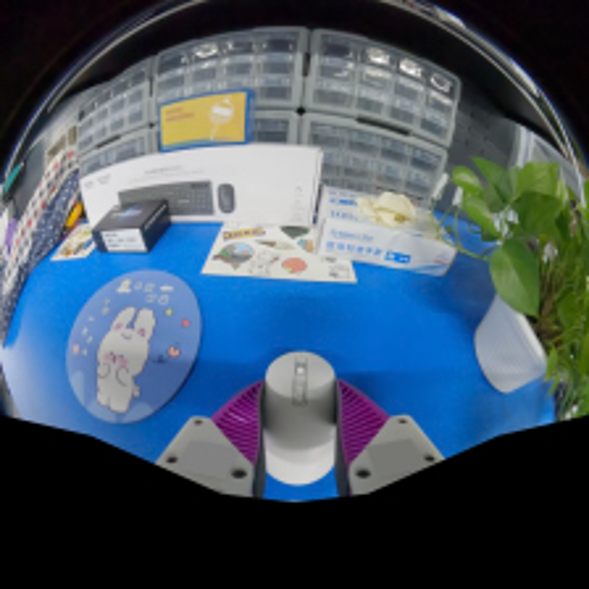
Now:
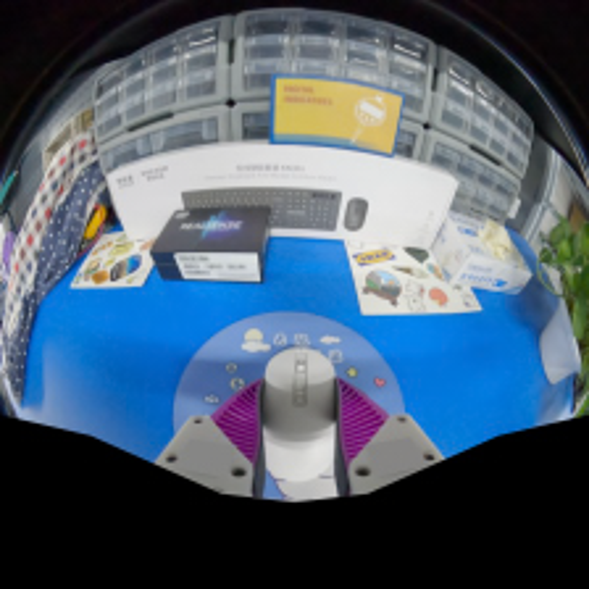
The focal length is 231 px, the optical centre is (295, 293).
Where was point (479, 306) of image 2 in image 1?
[354, 278]
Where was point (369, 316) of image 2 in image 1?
[206, 276]
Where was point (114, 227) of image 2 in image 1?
[85, 220]
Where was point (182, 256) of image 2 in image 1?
[106, 233]
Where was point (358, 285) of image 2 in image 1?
[212, 253]
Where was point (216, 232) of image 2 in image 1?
[126, 217]
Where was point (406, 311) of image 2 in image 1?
[244, 274]
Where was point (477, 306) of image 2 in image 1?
[350, 277]
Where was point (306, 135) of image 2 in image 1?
[180, 142]
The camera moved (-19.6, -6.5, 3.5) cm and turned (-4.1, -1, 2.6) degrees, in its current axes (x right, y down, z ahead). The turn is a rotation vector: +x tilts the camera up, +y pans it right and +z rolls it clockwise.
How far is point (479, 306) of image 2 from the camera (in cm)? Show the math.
Same point in image 1: (354, 278)
Lens distortion: too large to triangulate
Depth by eye ≈ 26.7 cm
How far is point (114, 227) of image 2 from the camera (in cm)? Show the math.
Same point in image 1: (85, 220)
Lens distortion: too large to triangulate
Depth by eye ≈ 36.7 cm
